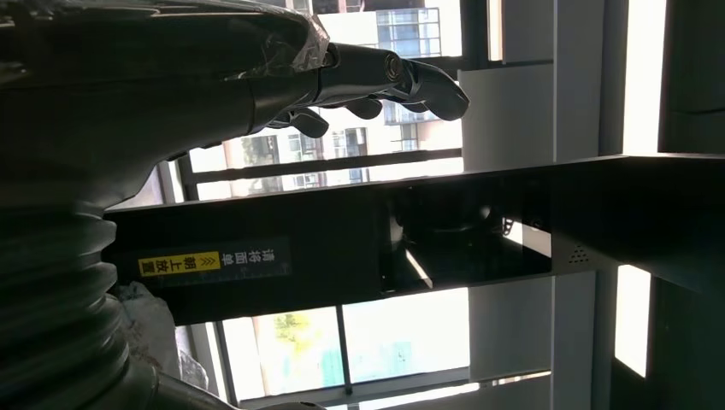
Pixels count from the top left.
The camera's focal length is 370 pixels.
the post at (342, 248) depth (from camera) - 1.6ft.
distance from the post at (342, 248) to the surface at (266, 278) - 0.4ft.
the surface at (563, 335) depth estimate - 8.8ft.
measured depth of the surface at (474, 275) - 1.7ft.
sensor-to-surface at (592, 362) distance - 9.0ft.
the surface at (344, 125) depth value - 9.1ft.
the surface at (384, 352) rearward offset from the surface at (266, 278) - 7.8ft.
the surface at (442, 320) depth estimate - 9.4ft.
